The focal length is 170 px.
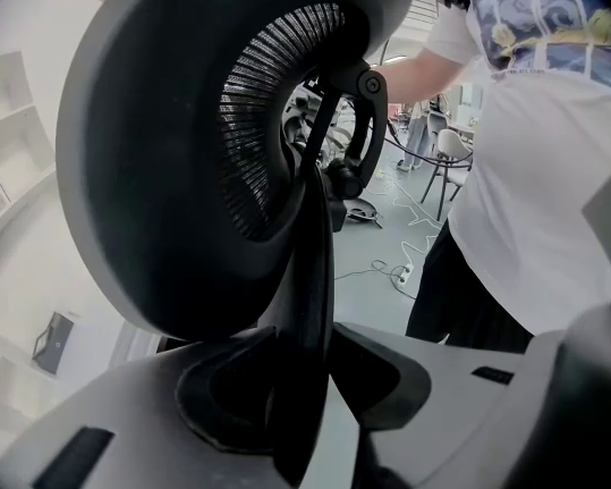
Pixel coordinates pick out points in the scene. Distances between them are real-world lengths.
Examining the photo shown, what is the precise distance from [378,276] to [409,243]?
43.9 centimetres

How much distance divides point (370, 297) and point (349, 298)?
0.450 feet

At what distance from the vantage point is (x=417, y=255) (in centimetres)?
120.6

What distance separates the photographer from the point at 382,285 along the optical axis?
111.8 cm

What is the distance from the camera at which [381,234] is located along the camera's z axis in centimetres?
142.7

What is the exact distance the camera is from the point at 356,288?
1.153 meters

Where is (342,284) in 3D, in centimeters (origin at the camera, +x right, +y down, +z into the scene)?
(26.9, 28.7, 120.2)

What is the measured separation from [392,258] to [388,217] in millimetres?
500

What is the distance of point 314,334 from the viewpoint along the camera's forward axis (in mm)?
85

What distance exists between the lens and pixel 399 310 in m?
0.980

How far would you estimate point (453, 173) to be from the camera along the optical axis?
117.4 cm

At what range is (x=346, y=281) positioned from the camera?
1205 mm

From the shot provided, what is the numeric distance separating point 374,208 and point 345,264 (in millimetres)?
728

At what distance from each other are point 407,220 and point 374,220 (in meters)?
0.321

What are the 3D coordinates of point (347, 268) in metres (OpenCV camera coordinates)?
(0.320, 0.183, 1.281)

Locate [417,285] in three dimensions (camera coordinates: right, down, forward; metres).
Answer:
(0.783, 0.288, 1.059)

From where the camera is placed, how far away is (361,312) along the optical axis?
1.033 metres
